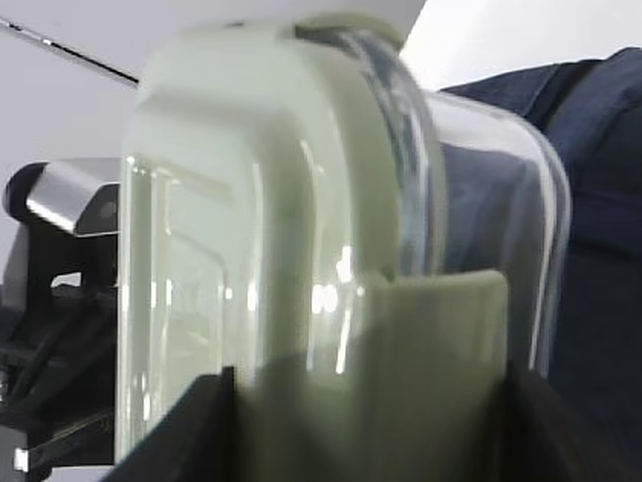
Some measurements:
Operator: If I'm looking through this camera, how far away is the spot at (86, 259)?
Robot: Somewhere near 32.4 cm.
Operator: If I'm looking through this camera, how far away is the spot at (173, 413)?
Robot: Somewhere near 10.0 cm.
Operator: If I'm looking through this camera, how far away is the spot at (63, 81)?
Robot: Somewhere near 90.3 cm.
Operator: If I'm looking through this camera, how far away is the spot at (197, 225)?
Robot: Somewhere near 13.0 cm.
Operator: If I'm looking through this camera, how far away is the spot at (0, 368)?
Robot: Somewhere near 30.8 cm.
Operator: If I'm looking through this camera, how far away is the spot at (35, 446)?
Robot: Somewhere near 24.8 cm.
